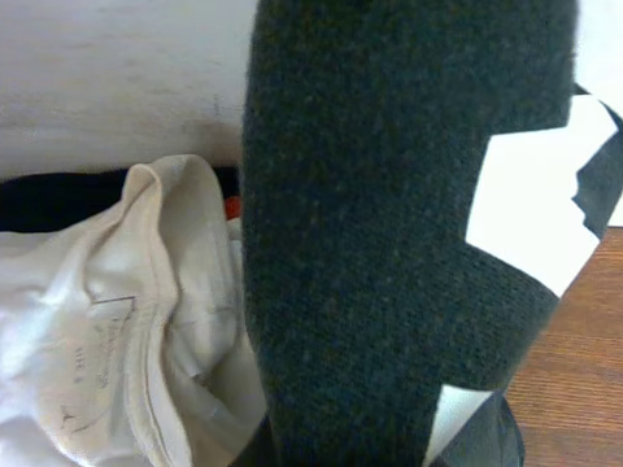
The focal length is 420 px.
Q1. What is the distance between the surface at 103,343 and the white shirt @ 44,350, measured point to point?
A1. 0.036 m

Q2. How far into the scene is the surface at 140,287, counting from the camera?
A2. 0.212 m

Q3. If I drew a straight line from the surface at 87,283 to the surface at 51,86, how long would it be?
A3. 0.104 m

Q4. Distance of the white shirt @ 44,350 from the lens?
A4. 0.220 m

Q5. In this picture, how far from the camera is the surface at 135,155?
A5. 0.287 m

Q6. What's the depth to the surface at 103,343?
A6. 0.209 m

